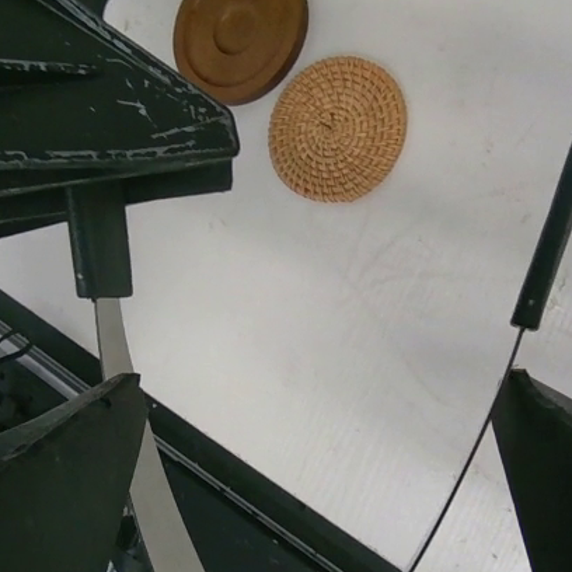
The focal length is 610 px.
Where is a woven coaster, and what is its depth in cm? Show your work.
Position in the image: (338, 128)
Endpoints: (337, 56), (337, 202)
Size in the image = 202 - 56 = 146 px
Real size ≈ 9.8 cm
Depth = focal length · real size / size in the image = 610 · 9.8 / 146 = 40.9 cm
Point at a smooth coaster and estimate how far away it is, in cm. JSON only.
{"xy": [240, 14], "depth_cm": 43.4}
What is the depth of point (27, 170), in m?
0.14
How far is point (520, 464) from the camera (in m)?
0.13
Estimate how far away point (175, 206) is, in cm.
46.1
